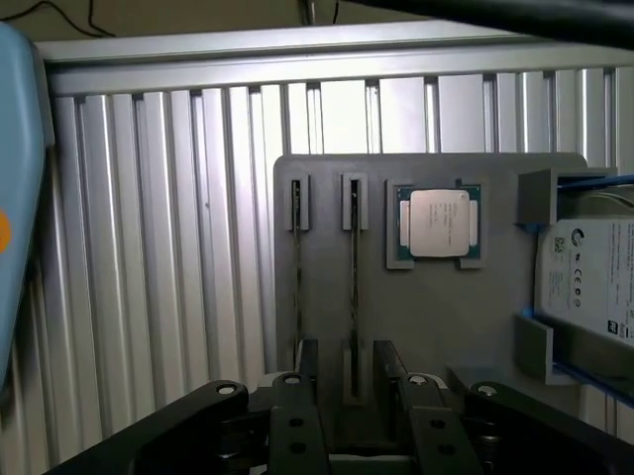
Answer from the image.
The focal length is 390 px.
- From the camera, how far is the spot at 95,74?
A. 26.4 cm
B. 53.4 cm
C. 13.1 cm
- A
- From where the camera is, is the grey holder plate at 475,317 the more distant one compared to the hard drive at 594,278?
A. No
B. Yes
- B
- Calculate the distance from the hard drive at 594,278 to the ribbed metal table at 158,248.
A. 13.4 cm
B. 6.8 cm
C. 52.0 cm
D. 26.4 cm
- D
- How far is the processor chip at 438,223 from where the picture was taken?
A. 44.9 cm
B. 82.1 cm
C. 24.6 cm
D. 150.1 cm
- C
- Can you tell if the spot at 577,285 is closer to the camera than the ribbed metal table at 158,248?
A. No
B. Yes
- B
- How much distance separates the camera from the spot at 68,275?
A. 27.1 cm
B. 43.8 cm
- A
